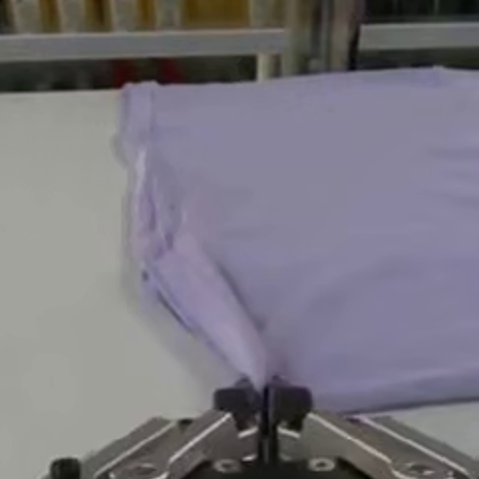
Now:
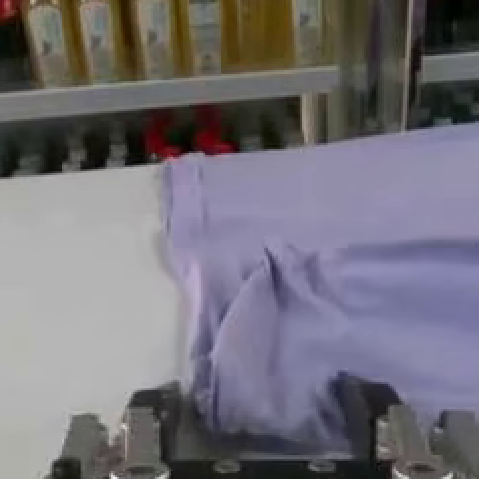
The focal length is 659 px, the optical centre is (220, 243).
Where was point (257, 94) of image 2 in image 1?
[213, 51]
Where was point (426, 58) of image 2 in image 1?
[365, 26]
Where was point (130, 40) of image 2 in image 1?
out of view
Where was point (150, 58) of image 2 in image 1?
[116, 11]
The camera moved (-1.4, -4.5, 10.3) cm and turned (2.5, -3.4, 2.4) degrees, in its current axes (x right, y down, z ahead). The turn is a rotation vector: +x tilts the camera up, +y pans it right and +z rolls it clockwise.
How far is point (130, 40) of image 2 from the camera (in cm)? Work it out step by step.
Same point in image 1: out of view, so can't triangulate
Depth by eye ≈ 93.5 cm
